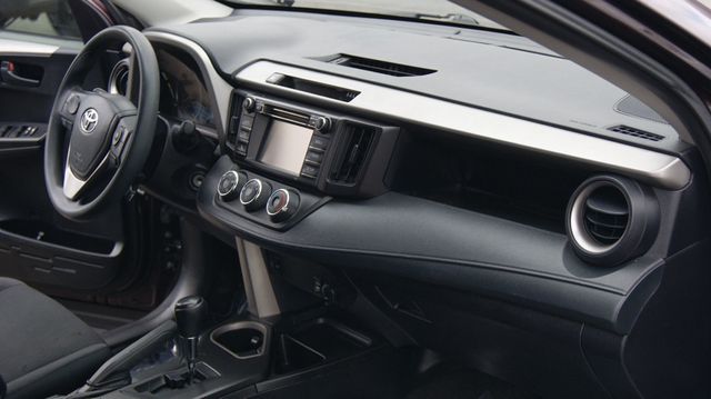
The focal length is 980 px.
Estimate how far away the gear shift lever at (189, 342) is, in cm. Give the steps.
Edge pixels: (196, 295), (187, 380)
Physical size ≈ 14.1 cm
Apparent size = √((196 − 187)² + (380 − 295)²) = 85 px
Distance from the camera = focal length × physical size / apparent size = 980 × 14.1 / 85 = 162.6 cm
